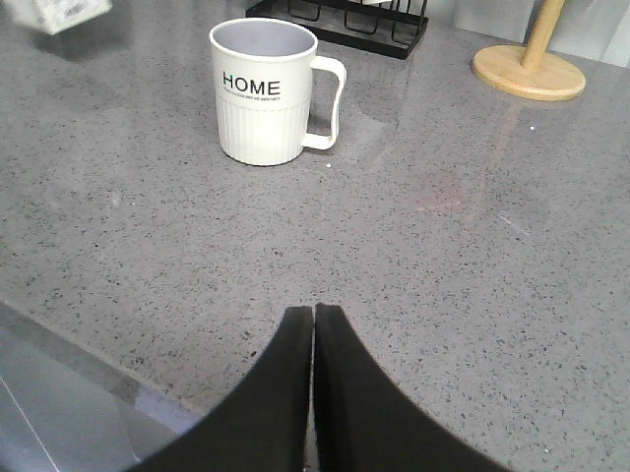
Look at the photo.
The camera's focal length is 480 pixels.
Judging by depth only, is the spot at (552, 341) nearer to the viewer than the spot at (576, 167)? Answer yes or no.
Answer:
yes
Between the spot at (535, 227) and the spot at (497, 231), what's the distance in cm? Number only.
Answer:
3.4
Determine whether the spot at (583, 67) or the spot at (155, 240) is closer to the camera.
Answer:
spot at (155, 240)
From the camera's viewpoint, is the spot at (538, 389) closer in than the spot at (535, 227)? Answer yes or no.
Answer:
yes
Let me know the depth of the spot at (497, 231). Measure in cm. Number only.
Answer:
37.4
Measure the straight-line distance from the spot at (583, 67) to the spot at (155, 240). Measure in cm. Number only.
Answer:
60.5
